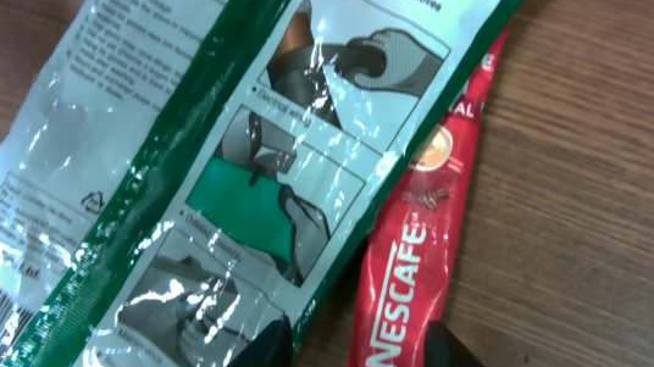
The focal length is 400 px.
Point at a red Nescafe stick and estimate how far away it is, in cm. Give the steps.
Location: (392, 305)
Opposite edges: (382, 213), (459, 234)
Size in pixels = √((459 - 382)² + (234 - 213)²) = 80 px
Physical size ≈ 2.6 cm
Depth = focal length × physical size / size in pixels = 400 × 2.6 / 80 = 13.0 cm
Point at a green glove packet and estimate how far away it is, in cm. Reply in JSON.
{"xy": [215, 159], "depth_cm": 13.2}
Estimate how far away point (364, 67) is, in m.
0.12
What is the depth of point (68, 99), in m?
0.14
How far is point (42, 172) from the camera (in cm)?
13.8
